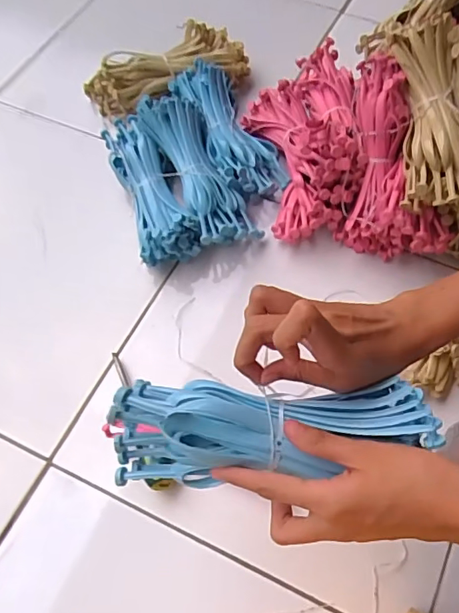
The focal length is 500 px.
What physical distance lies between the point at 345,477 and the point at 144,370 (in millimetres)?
337

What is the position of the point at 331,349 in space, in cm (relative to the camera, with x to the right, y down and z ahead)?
(6.1, 2.6, 28.8)

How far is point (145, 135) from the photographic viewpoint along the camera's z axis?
65.1 cm

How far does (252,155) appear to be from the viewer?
0.616 metres

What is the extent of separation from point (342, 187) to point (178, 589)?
45.2 centimetres

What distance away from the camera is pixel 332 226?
592mm

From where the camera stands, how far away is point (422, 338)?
0.320 m

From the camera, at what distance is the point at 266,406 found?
1.061 feet

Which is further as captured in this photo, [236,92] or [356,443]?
[236,92]

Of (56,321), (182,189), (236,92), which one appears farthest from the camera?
(56,321)

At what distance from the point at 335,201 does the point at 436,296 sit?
0.268m

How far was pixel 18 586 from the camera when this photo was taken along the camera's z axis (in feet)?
1.629

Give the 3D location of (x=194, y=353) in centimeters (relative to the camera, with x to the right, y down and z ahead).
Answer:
(-3.9, 5.9, 61.9)

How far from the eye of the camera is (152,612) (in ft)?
1.545

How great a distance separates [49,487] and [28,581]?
88mm

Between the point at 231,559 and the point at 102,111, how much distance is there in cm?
60.6

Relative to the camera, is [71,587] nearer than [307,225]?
Yes

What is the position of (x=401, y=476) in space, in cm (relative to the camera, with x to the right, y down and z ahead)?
(9.7, 9.5, 26.4)

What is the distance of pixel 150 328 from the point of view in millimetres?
580

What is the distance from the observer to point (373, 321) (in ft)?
1.054

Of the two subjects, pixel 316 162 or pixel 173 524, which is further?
pixel 316 162

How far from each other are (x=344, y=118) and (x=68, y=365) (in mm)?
654

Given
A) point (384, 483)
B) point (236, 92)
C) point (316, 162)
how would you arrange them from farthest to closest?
point (236, 92), point (316, 162), point (384, 483)
